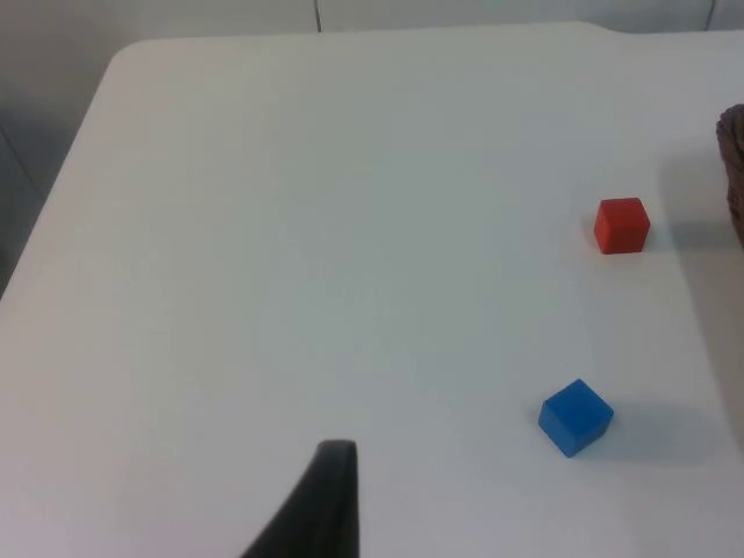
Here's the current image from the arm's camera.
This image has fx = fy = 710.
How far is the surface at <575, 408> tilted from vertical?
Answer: Around 89°
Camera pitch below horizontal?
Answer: Around 49°
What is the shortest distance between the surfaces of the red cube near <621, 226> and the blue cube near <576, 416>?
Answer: Around 13.2 centimetres
